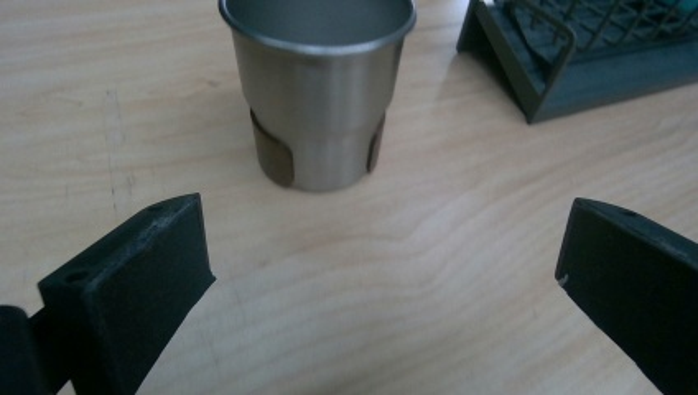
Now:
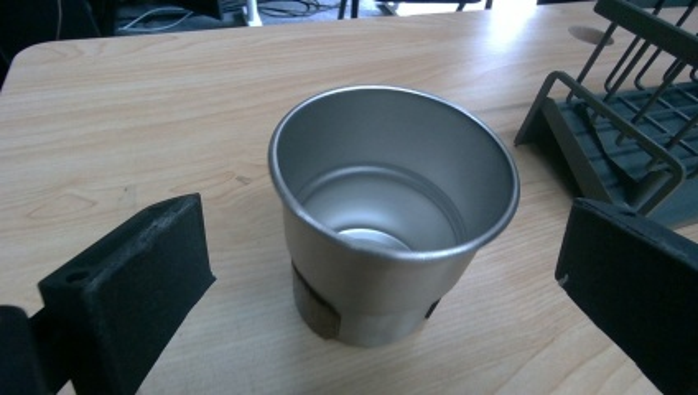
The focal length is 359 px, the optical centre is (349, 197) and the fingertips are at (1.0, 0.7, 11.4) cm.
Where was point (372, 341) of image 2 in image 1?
[324, 183]
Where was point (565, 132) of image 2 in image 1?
[494, 28]
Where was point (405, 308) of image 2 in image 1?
[343, 131]
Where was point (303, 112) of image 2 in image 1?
out of view
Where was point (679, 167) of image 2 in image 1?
[571, 33]
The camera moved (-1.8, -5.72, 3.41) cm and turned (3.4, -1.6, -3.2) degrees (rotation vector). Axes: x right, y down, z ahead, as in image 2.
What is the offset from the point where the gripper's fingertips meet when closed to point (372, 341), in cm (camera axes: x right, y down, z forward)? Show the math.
In image 1: (324, 183)
Lens distortion: small
Corrected for the turn = (324, 183) rotated by (-3.4, 1.6, 3.2) degrees = (334, 203)
Parallax in y = 203 - 341 = -138 px
Pixels from centre = 203 - 197 = 6 px
Depth = (focal length * move down - pixels from centre * move ahead) / parallax = (359 * (-5.72) - 6 * 3.41) / (-138) = (-2053.48 - 20.46) / (-138) = -2073.94 / (-138) = 15.0 cm
Right of the camera = (x - centre x) * depth / focal length = (372 - 349) * 15.0 / 359 = 1.0 cm
Down from the camera = (y - centre y) * depth / focal length = (341 - 197) * 15.0 / 359 = 6.0 cm
From the fingertips = (right, down, depth) - fingertips = (1.0, 6.0, 15.0) - (1.0, 0.7, 11.4) = (0.0, 5.3, 3.6) cm
Between the fingers? no
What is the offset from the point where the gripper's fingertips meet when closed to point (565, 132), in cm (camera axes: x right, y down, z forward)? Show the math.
In image 1: (494, 28)
Lens distortion: small
Corrected for the turn = (494, 28) rotated by (-3.4, 1.6, 3.2) degrees = (511, 60)
Parallax in y = 60 - 132 = -72 px
Pixels from centre = 60 - 197 = -137 px
Depth = (focal length * move down - pixels from centre * move ahead) / parallax = (359 * (-5.72) - (-137) * 3.41) / (-72) = (-2053.48 - (-467.17)) / (-72) = -1586.31 / (-72) = 22.0 cm
Right of the camera = (x - centre x) * depth / focal length = (565 - 349) * 22.0 / 359 = 13.2 cm
Down from the camera = (y - centre y) * depth / focal length = (132 - 197) * 22.0 / 359 = -4.0 cm
From the fingertips = (right, down, depth) - fingertips = (13.2, -4.0, 22.0) - (1.0, 0.7, 11.4) = (12.2, -4.7, 10.6) cm
Between the fingers? no
